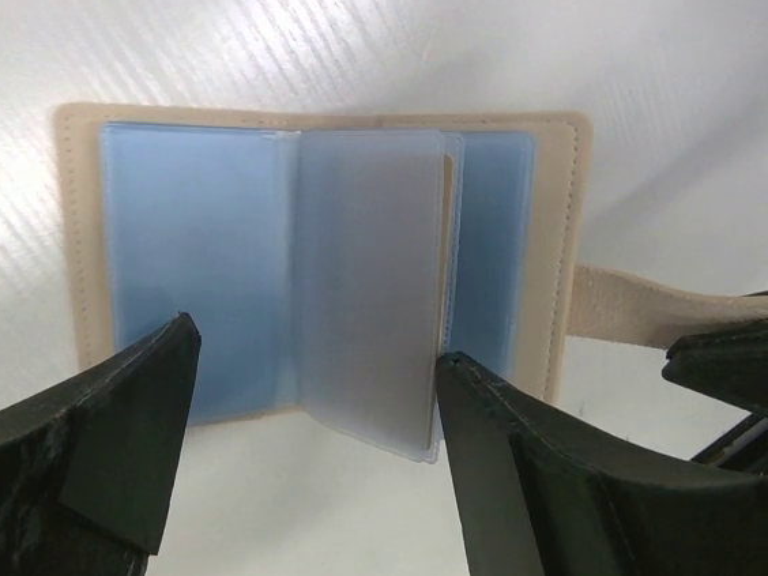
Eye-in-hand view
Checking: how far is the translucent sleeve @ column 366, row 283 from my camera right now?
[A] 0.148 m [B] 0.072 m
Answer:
A
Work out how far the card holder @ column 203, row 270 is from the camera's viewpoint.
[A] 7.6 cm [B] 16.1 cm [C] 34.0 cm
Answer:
B
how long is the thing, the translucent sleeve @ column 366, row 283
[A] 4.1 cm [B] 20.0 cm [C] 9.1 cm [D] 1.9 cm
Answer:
C
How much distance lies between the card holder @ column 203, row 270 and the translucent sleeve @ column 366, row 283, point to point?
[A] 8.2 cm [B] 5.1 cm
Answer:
B
